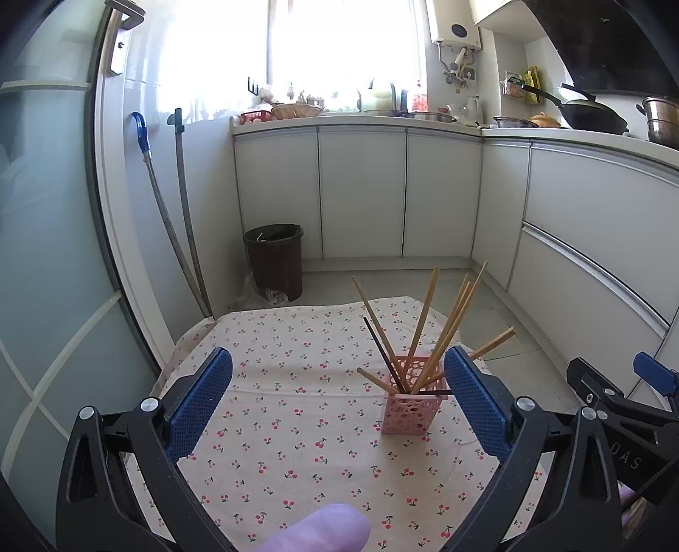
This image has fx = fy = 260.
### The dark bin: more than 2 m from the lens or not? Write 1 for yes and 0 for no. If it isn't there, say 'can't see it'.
0

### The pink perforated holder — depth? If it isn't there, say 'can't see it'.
0.29 m.

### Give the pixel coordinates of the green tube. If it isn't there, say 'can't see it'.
can't see it

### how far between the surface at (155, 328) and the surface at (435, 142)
1.25 m.

